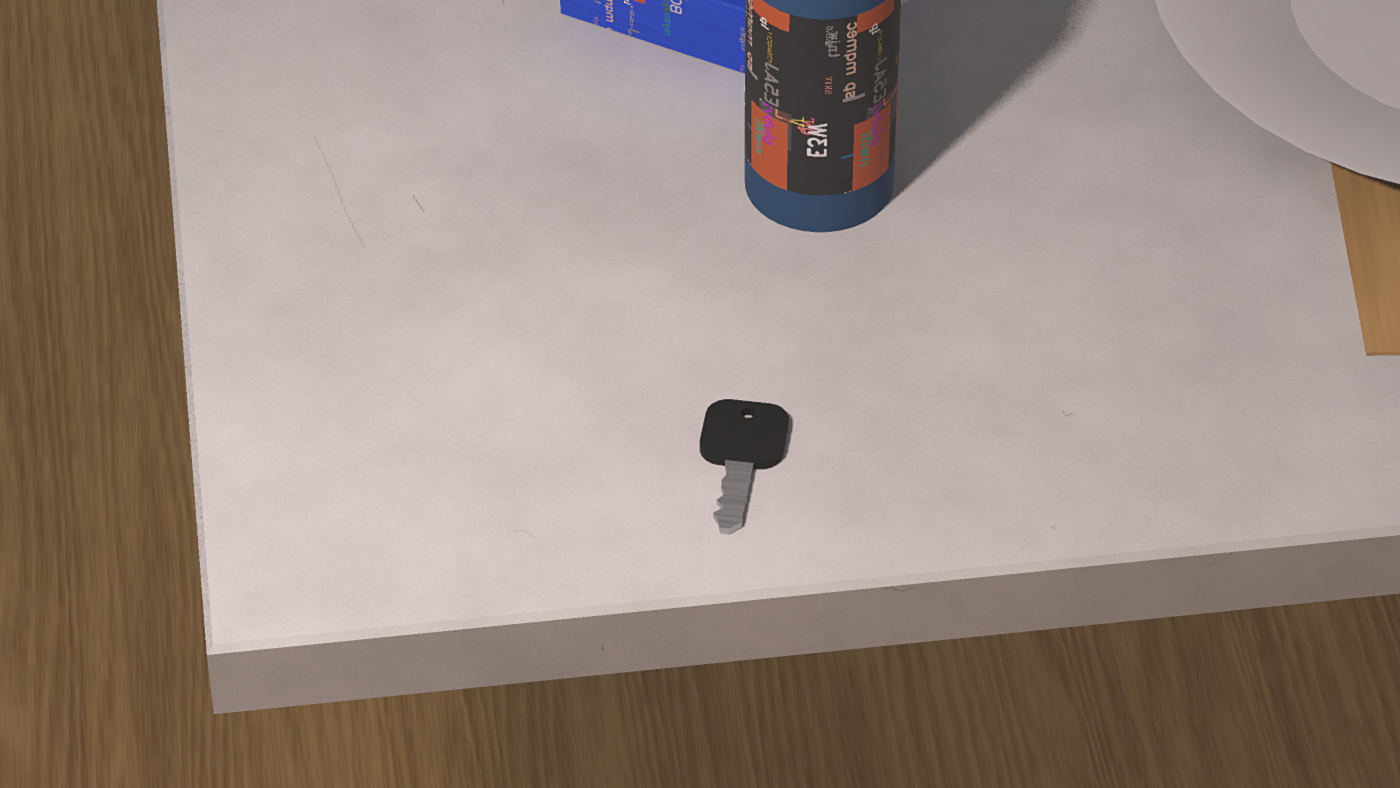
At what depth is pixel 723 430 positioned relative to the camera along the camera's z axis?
4.292ft

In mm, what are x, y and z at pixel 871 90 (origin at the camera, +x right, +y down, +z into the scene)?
(51, -89, 1340)

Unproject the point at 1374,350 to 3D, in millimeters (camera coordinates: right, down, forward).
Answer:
(198, -13, 1333)

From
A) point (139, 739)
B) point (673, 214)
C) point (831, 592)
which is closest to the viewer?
point (831, 592)

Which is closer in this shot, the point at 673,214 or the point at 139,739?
the point at 673,214

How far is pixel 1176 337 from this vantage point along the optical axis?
4.395 ft

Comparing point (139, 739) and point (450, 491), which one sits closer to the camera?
point (450, 491)

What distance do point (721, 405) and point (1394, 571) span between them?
19.8 centimetres

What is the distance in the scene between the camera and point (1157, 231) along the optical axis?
137.3 centimetres

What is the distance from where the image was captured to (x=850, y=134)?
1.35 metres

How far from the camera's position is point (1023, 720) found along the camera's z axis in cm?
235.1

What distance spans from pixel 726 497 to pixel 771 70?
0.13 meters

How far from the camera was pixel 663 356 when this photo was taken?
4.378 feet

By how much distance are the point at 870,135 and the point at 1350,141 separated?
5.87 inches

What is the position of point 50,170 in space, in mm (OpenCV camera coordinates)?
(-380, -131, 2657)

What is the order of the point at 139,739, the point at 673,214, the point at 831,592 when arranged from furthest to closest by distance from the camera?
the point at 139,739 > the point at 673,214 > the point at 831,592

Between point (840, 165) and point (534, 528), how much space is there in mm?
155

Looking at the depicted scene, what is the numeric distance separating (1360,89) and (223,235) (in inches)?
13.94

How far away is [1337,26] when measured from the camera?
1.43 metres

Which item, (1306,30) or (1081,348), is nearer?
(1081,348)

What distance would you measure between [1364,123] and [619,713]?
102.7 centimetres

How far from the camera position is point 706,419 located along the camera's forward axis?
1.31 m

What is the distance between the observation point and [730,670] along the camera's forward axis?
2376mm
